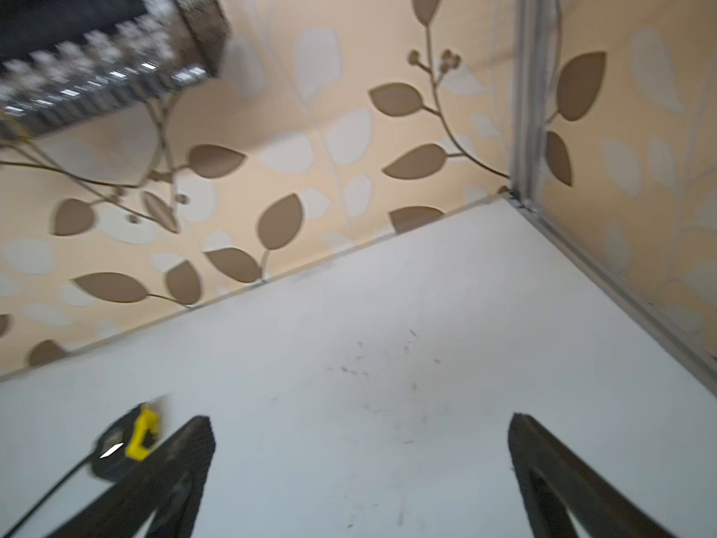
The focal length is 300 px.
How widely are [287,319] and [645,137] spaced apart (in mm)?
494

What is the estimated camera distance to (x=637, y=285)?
38.2cm

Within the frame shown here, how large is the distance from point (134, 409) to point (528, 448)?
1.617 ft

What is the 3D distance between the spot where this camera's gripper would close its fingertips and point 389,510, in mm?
239

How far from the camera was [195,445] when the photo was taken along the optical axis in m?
0.087

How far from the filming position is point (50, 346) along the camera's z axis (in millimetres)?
623

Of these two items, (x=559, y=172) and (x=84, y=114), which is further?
(x=559, y=172)

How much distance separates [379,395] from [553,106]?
44.8 cm

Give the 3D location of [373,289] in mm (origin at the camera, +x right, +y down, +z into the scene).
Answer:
(25, 30, 472)

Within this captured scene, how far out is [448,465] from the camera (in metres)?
0.284

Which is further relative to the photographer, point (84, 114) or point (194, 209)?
point (194, 209)

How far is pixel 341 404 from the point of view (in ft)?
1.175

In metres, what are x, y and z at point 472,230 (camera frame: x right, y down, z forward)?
(0.188, -0.059, 0.493)

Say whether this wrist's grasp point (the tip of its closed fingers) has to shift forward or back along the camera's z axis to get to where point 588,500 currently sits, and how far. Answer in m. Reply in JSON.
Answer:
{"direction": "back", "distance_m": 0.031}

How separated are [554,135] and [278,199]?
0.441m

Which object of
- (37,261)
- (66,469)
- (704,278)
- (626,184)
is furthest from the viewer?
(37,261)

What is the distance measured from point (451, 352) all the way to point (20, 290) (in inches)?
28.67

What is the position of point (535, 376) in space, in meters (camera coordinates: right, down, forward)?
(0.183, 0.103, 0.312)

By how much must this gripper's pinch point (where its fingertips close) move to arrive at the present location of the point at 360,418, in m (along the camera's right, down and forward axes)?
(0.002, 0.107, 0.245)

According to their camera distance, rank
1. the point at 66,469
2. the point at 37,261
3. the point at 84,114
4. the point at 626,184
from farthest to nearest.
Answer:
the point at 37,261
the point at 66,469
the point at 626,184
the point at 84,114

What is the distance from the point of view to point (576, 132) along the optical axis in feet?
1.334

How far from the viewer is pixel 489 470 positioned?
0.272 metres

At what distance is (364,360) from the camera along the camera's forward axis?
38.9cm

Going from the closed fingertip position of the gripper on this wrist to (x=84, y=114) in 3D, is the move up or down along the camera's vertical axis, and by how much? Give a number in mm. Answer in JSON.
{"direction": "up", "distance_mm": 176}

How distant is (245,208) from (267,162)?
0.086 m

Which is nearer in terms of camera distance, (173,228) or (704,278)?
(704,278)

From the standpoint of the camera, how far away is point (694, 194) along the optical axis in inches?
11.13
